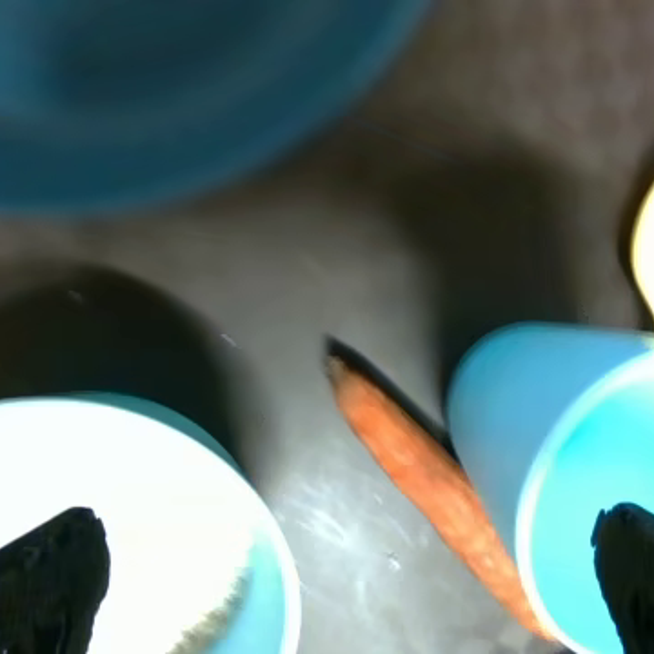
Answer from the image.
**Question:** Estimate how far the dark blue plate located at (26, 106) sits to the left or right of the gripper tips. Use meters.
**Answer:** left by 0.091 m

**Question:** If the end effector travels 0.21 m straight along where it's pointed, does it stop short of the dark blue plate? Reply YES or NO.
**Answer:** NO

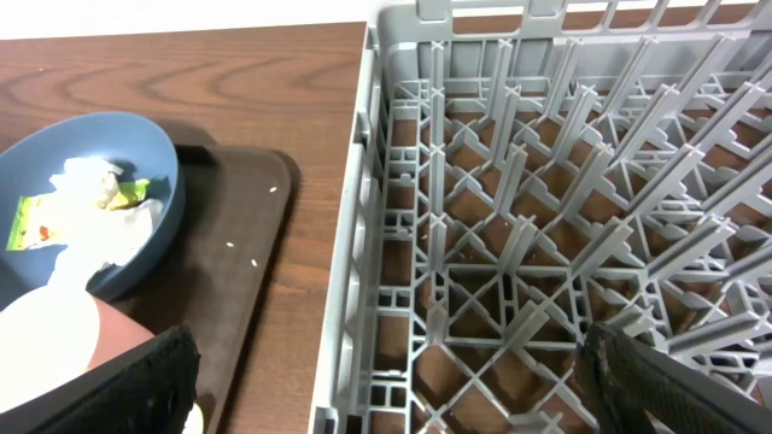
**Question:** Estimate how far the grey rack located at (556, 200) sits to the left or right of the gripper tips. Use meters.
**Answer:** right by 0.139 m

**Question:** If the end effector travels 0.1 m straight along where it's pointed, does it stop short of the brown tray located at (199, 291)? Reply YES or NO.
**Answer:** YES

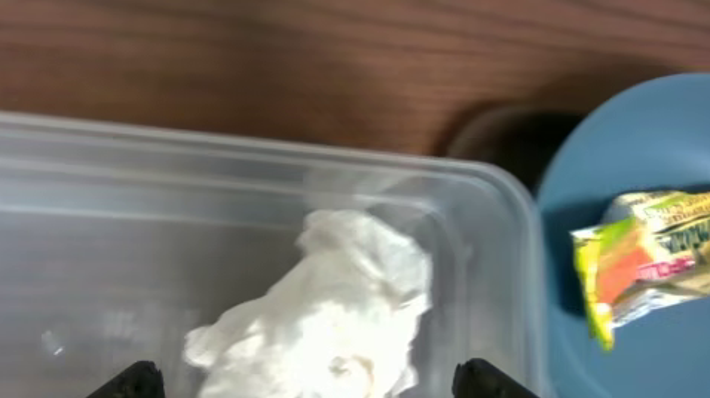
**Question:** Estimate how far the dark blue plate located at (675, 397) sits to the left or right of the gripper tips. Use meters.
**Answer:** right by 0.184 m

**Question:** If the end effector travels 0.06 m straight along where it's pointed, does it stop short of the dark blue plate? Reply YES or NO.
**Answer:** YES

